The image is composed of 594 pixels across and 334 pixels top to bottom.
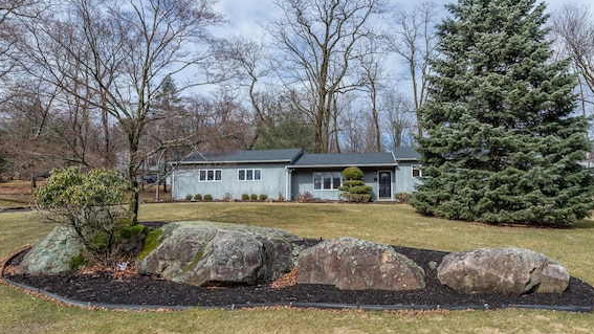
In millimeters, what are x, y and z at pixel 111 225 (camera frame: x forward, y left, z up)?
(6315, 3166, -1005)

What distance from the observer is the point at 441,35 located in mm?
13830

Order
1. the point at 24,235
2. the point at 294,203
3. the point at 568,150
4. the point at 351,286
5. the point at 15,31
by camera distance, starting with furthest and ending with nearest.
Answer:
1. the point at 294,203
2. the point at 568,150
3. the point at 24,235
4. the point at 15,31
5. the point at 351,286

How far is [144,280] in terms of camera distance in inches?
219

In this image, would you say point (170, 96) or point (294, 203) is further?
point (294, 203)

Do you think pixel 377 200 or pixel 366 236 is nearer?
pixel 366 236

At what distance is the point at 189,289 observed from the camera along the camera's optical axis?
5117 mm

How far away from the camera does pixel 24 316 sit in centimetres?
425

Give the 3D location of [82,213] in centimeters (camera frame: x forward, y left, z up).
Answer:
(598, 347, -75)

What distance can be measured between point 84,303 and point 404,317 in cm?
390

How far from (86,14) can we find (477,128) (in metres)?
11.5

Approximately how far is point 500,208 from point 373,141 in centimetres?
2855

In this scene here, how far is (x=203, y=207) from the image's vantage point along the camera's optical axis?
16.5 m

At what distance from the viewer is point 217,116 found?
877 centimetres

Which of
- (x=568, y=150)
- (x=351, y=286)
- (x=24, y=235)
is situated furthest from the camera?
(x=568, y=150)

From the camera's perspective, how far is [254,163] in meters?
24.2

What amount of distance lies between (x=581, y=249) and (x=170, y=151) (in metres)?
10.3

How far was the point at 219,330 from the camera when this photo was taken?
149 inches

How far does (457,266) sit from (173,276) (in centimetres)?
412

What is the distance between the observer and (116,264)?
6.28 meters

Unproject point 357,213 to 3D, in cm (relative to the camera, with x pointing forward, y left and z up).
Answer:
(1467, -242, -184)

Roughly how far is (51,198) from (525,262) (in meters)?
6.99

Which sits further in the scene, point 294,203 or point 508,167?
point 294,203
